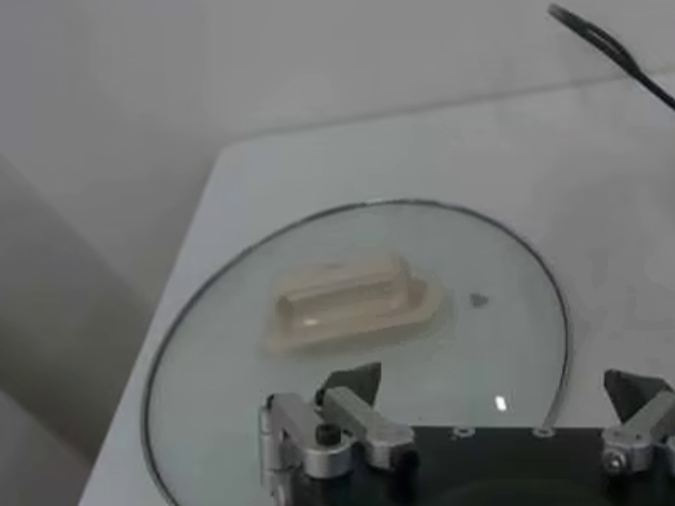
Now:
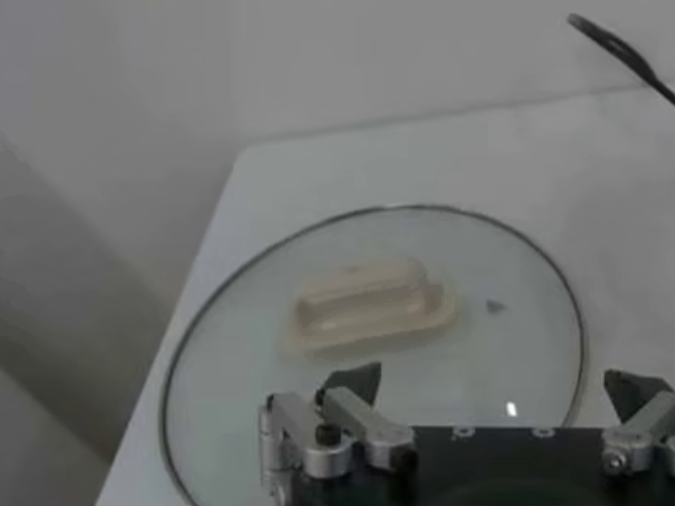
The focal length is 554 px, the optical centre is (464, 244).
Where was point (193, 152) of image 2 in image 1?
[173, 150]
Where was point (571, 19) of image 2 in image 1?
[551, 9]
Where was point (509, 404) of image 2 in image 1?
[498, 398]
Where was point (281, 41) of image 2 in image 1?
[259, 36]
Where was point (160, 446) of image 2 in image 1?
[142, 446]
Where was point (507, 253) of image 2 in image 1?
[491, 246]
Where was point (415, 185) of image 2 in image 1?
[398, 180]
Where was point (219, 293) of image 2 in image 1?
[200, 292]
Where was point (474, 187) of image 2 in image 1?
[457, 181]
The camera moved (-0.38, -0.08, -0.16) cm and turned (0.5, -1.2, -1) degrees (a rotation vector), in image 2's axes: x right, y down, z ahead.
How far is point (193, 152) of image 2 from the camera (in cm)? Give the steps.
Same point in image 1: (173, 150)
Lens distortion: small
Without the rotation = (173, 150) rotated by (-0.5, 1.2, 1) degrees = (190, 151)
Shift in x = 190 - 193 = -3 px, too small to triangulate
Estimated depth: about 58.5 cm
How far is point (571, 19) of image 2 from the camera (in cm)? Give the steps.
Same point in image 1: (551, 9)
Lens distortion: small
Without the rotation = (551, 9) rotated by (-0.5, 1.2, 1) degrees = (567, 16)
Shift in x = 567 - 571 = -4 px, too small to triangulate
Estimated depth: about 53.3 cm
